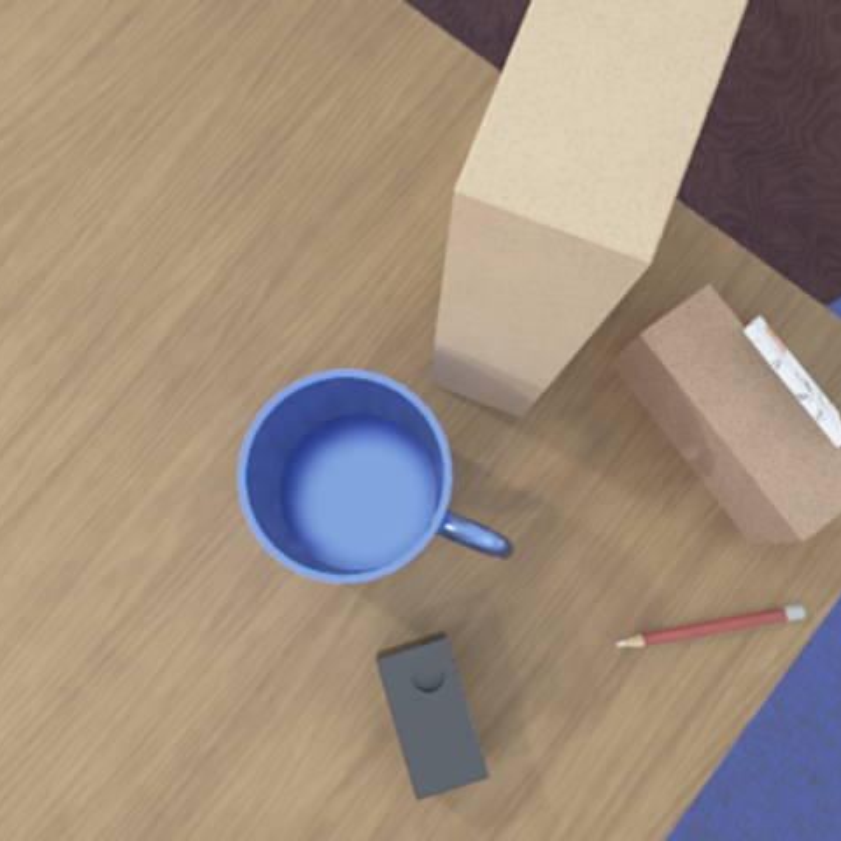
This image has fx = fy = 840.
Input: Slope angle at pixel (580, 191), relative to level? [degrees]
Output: Approximately 0 degrees
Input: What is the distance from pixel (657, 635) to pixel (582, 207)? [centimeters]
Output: Approximately 28.0 centimeters
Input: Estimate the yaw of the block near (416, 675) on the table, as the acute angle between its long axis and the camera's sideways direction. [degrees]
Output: Approximately 73 degrees
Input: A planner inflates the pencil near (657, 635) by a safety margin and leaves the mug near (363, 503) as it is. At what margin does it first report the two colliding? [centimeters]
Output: Approximately 8.3 centimeters
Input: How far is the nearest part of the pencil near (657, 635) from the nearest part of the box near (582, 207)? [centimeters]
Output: Approximately 12.4 centimeters
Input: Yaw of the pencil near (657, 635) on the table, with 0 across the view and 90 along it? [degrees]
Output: Approximately 10 degrees
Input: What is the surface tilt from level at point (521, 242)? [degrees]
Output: Approximately 90 degrees
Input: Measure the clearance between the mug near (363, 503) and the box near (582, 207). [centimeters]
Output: Approximately 2.5 centimeters
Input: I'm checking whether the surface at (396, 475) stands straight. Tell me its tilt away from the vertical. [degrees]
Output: Approximately 90 degrees
